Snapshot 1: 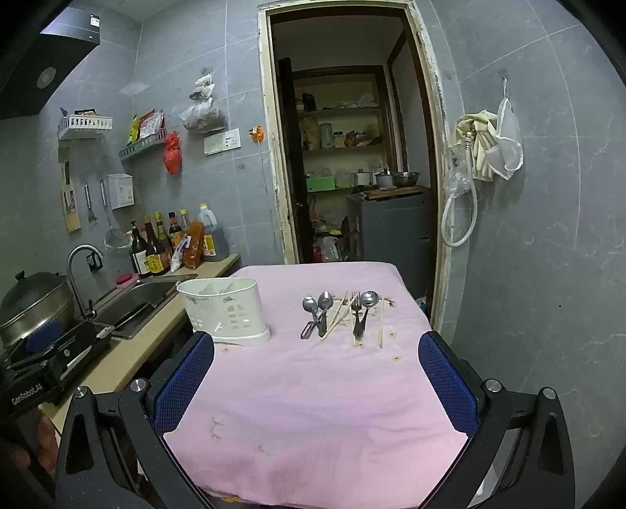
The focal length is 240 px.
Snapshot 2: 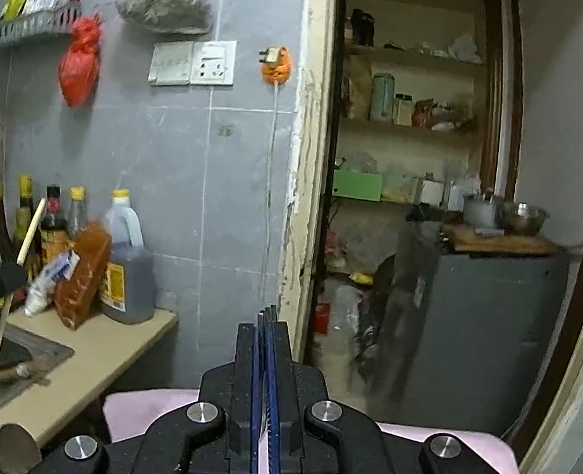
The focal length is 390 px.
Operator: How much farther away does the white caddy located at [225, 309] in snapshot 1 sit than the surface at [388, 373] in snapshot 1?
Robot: ~8.4 centimetres.
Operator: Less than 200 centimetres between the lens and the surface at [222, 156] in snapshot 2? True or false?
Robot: True.
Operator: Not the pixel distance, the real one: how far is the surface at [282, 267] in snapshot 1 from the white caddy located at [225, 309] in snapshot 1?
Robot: ~33.3 centimetres.
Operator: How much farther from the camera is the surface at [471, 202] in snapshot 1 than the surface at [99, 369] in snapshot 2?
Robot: 24.7 centimetres.
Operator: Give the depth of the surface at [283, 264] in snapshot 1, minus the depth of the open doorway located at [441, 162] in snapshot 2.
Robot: -84.7 centimetres.
